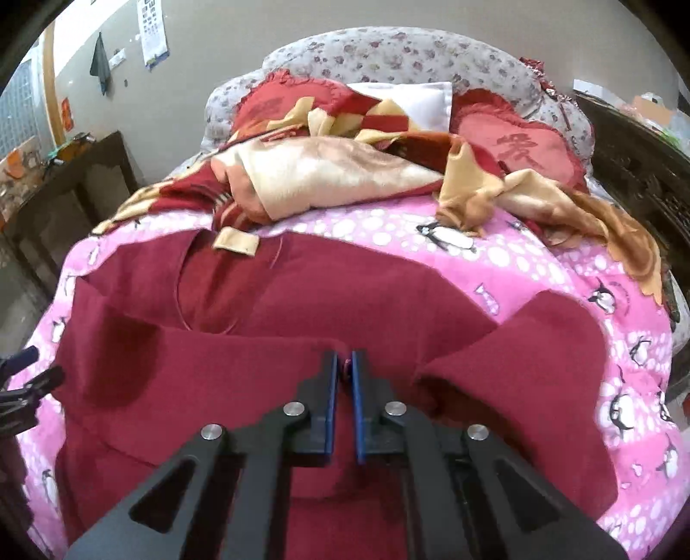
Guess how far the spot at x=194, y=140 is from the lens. about 1.042m
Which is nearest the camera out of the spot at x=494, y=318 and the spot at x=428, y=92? the spot at x=494, y=318
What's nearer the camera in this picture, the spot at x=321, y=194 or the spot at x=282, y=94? the spot at x=321, y=194
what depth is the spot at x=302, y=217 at about 0.238m
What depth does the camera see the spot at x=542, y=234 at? about 0.283m
